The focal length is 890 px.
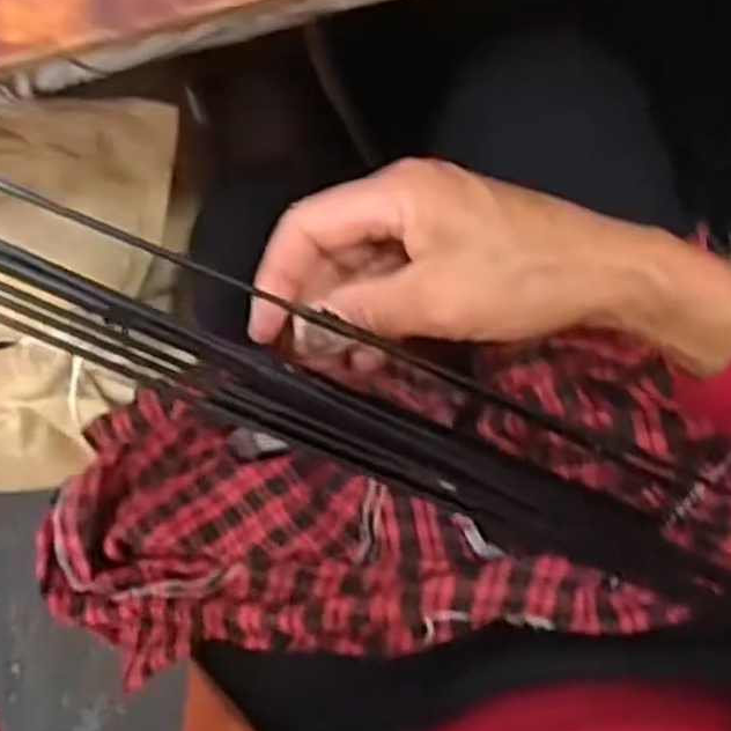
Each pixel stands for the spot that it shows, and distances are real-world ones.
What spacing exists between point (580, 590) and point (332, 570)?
121 millimetres

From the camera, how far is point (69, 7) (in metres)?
0.36

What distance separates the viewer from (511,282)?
305mm

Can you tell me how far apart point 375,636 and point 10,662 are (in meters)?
0.83

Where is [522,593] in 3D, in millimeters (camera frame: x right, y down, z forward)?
(72, 101, 427)

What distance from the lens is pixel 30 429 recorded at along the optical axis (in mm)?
861

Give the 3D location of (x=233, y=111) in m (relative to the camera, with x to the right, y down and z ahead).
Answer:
(-0.151, -0.292, 0.997)

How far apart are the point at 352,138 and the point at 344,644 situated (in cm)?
68.9

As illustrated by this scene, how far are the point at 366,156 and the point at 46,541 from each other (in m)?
0.64

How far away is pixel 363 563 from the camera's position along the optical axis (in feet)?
1.54

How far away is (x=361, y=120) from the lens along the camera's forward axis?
1035mm

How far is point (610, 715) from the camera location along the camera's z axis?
41.7cm

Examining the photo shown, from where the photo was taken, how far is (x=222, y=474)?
0.47 meters

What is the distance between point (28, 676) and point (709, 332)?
108.8 centimetres

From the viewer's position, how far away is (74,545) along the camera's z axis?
52.6 centimetres

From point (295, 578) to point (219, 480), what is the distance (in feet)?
0.21

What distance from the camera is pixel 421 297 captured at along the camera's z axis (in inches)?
12.39

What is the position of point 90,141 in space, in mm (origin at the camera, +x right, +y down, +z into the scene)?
(-211, -175, 683)
